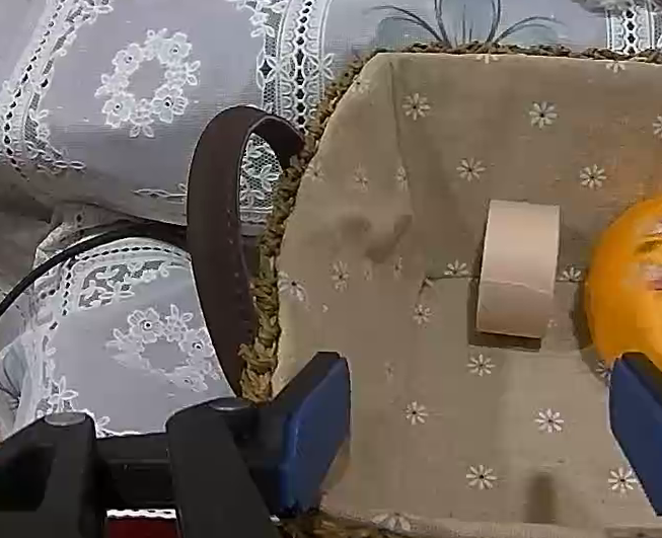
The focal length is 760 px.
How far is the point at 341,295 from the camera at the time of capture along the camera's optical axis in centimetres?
21.4

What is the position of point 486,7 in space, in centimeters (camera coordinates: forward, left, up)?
(26.8, -5.7, 9.8)

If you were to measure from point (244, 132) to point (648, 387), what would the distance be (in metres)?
0.12

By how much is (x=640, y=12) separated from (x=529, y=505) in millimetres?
185

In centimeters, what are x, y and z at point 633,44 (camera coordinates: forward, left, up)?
(25.5, -11.1, 8.3)

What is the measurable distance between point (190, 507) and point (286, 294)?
0.341ft

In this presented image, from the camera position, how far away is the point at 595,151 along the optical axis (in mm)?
264

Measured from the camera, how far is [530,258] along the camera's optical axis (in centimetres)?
25.1

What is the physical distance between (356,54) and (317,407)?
0.594 feet

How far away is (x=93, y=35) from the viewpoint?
302 mm

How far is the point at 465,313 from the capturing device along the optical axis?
0.29m

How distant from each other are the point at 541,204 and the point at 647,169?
0.140ft

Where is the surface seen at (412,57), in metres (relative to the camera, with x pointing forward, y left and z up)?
(0.255, -0.027, 0.074)

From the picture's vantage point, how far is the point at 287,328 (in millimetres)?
173

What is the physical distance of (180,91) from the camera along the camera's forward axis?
11.06 inches

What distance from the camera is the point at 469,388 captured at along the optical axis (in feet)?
0.87

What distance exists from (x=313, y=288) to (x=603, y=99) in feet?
0.44

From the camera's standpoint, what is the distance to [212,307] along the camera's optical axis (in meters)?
0.17
